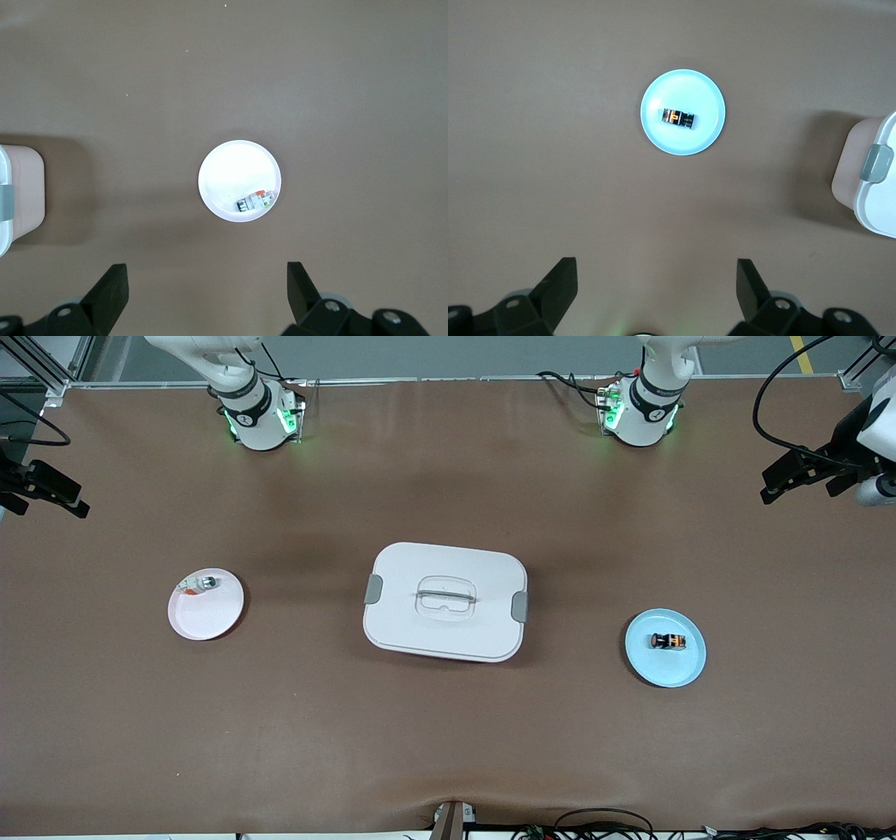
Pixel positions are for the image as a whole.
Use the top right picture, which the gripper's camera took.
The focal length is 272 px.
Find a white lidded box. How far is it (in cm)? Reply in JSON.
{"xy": [875, 175], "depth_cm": 46.3}
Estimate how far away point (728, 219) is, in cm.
64.8
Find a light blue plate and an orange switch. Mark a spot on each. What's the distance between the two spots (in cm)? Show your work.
Light blue plate: pixel (683, 143), depth: about 61.8 cm
Orange switch: pixel (678, 118), depth: about 58.3 cm
Gap in the image plane: about 5.3 cm
Depth gap = 61.8 - 58.3 = 3.5 cm
Straight-line distance = sqrt(gap in the image plane^2 + depth gap^2) = sqrt(5.3^2 + 3.5^2) = 6.4 cm
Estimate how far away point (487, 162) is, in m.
0.645
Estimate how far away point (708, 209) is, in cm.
64.6
